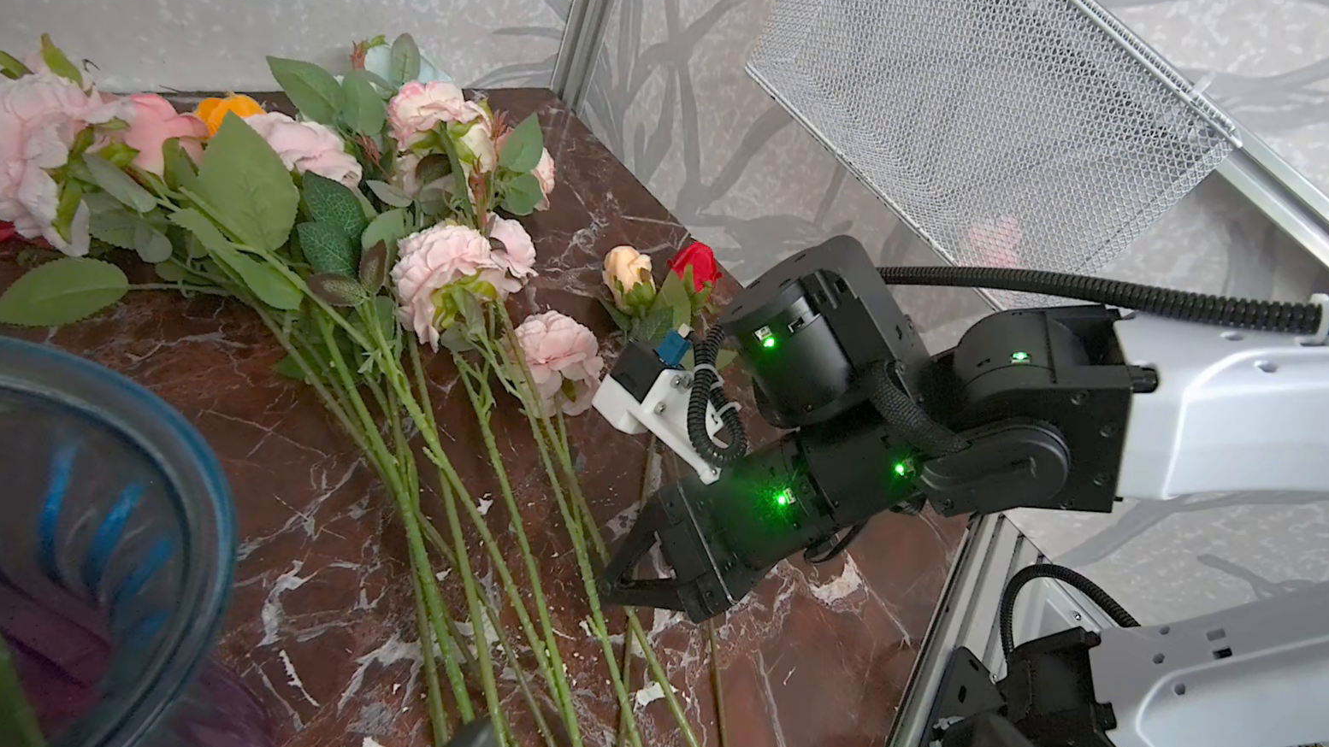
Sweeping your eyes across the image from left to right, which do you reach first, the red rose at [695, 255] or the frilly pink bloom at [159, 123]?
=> the frilly pink bloom
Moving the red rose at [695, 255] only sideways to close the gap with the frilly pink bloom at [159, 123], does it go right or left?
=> left
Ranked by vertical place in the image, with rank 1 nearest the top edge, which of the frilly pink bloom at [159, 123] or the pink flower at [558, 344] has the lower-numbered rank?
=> the frilly pink bloom
